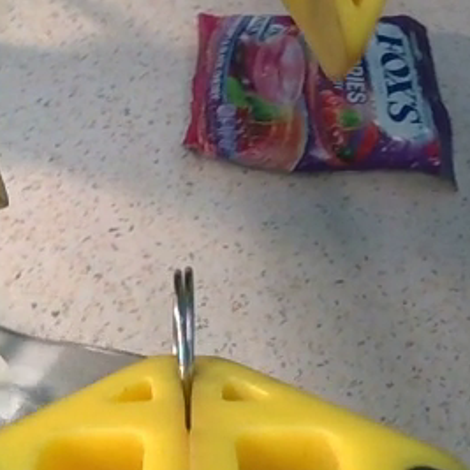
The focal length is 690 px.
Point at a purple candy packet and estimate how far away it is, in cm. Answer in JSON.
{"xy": [266, 111], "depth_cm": 42.2}
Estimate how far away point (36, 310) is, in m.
0.365
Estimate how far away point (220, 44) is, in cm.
44.9
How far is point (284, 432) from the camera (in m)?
0.071
